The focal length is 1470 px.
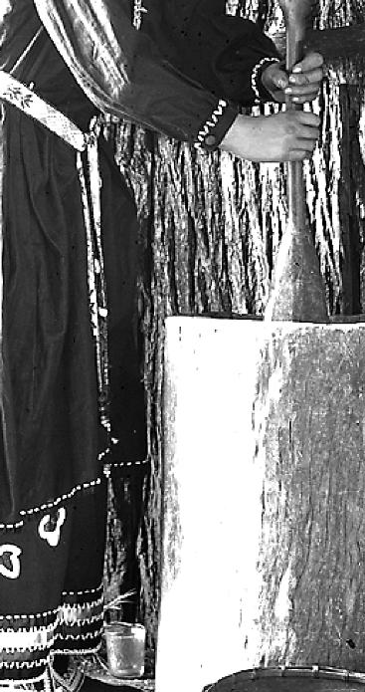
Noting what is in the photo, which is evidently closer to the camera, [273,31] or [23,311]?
[23,311]

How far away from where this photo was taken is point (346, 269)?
2807 millimetres

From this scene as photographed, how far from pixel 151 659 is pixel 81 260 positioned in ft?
3.18

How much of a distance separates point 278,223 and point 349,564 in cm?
87

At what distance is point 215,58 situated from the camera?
265 centimetres

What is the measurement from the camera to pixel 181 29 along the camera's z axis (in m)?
2.67

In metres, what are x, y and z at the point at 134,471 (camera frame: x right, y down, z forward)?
(-0.08, 0.22, 2.62)

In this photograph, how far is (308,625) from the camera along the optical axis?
2.25 meters

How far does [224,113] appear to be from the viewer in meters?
2.31

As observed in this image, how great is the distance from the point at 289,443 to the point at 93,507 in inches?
20.6

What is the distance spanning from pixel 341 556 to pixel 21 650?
578 millimetres

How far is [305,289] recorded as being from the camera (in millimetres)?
2371

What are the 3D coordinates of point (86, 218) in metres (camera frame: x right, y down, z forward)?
(-0.16, -0.22, 2.51)

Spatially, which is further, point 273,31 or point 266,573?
point 273,31

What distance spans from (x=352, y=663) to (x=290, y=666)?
0.11 metres

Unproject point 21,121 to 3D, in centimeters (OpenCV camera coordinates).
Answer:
(-27, -38, 245)

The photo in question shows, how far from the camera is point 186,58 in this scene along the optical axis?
267cm

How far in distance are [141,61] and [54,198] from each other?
0.30 m

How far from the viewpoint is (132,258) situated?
2.61 meters

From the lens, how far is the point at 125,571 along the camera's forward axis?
3091 mm
